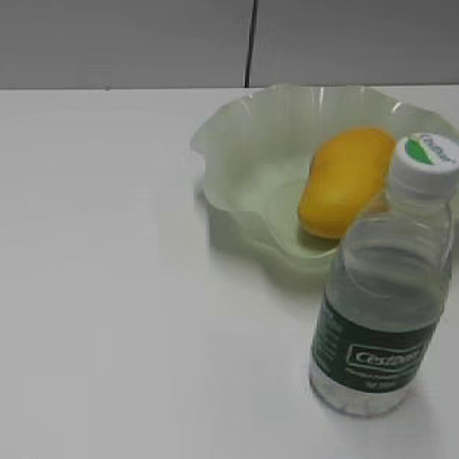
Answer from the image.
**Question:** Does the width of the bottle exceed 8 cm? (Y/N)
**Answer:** N

